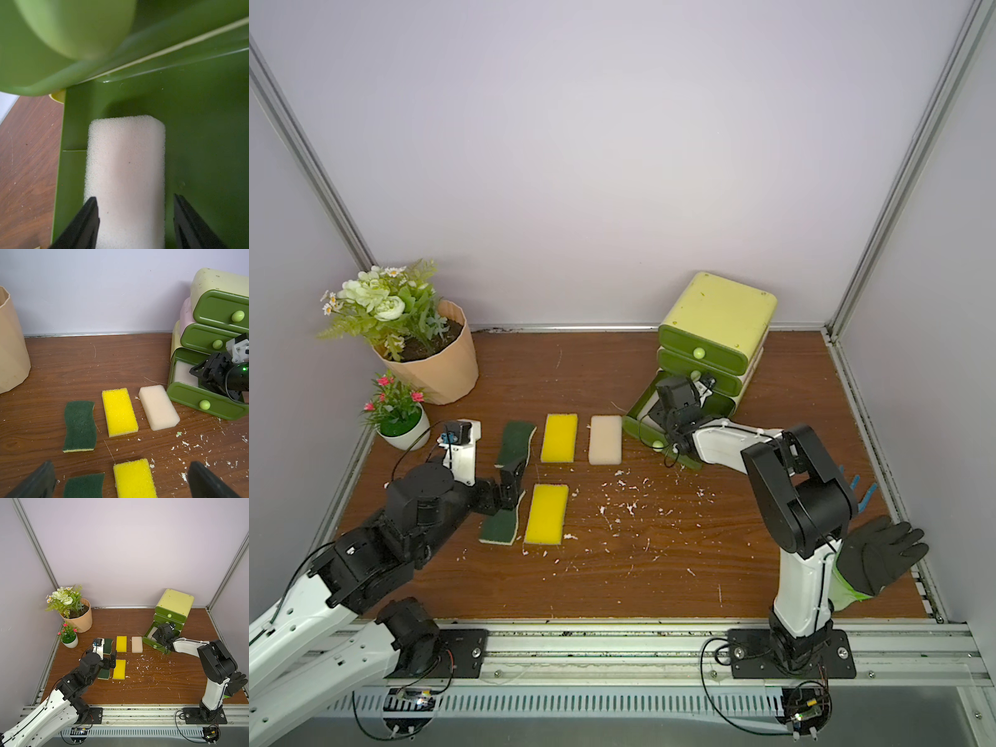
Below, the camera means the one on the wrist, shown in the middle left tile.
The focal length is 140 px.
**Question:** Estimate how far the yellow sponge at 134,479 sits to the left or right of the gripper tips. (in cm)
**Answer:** Right: 2.7 cm

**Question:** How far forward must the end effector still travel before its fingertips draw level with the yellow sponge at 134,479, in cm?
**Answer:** 9.4 cm

